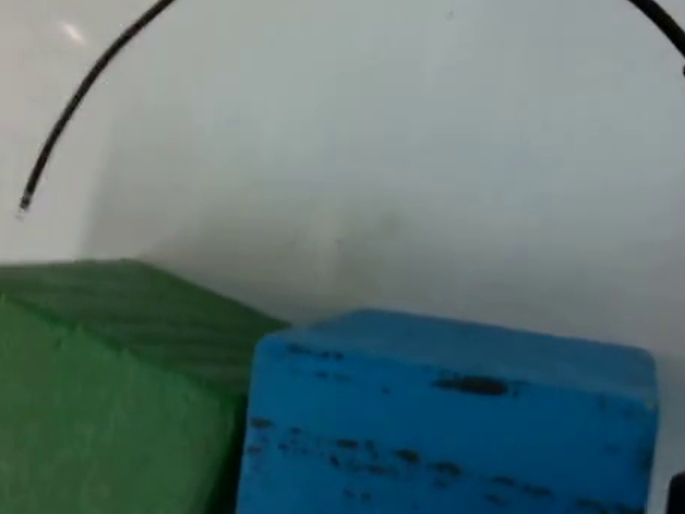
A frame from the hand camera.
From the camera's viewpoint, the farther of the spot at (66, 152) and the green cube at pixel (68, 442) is the spot at (66, 152).
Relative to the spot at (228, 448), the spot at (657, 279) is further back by 0.03 m.
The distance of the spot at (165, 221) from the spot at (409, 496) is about 0.09 m.
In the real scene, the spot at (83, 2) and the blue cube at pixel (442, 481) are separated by 0.13 m, point to point.
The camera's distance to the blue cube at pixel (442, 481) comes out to 0.12 m.
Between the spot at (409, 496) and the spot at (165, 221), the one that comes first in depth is the spot at (409, 496).
